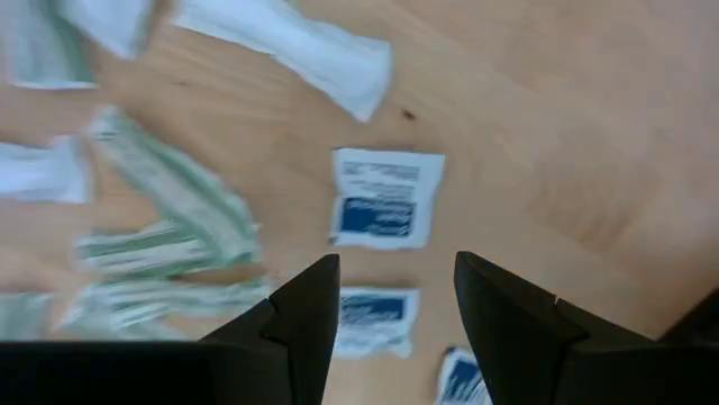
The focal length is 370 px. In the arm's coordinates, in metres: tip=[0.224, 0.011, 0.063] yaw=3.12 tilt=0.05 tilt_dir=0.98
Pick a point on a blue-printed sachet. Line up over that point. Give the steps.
Blue-printed sachet: pixel (385, 197)
Spot straight below the gripper: (386, 188)
Gap right in the picture ~ 0.000 m
Gap up in the picture ~ -0.004 m
Picture right, in the arm's axes = (cos(yaw), sin(yaw)) = (cos(3.12), sin(3.12)) = (-1.000, 0.022)
Picture up, in the arm's axes = (-sin(yaw), cos(yaw)) = (-0.022, -1.000)
Move = gap right * picture right + gap up * picture up = 0.000 * (-1.000, 0.022) + (-0.004) * (-0.022, -1.000) = (0.000, 0.004) m
Target = tip + move = (0.224, 0.011) + (0.000, 0.004) = (0.224, 0.015) m
Distance to move = sqrt(0.000**2 + 0.004**2) = 0.004 m
Lined up before the move (within 0.02 m)? 0.004 < 0.02, so yes
